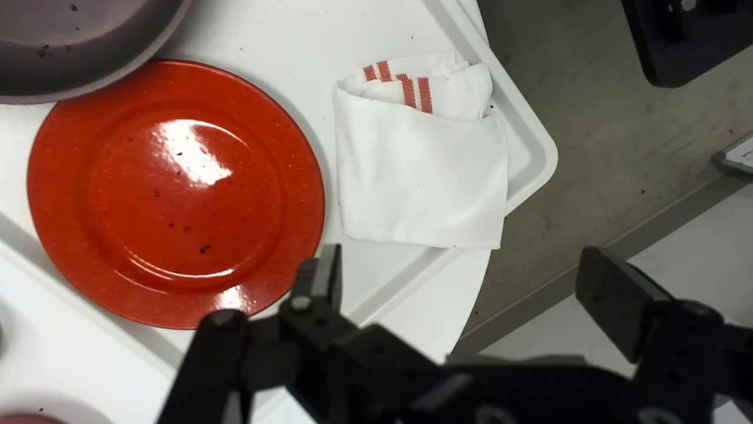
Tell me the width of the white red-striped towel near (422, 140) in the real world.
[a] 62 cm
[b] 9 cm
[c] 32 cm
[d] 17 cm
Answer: d
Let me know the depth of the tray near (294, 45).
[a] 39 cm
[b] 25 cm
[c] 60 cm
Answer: a
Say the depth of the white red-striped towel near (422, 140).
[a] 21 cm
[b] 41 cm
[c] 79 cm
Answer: b
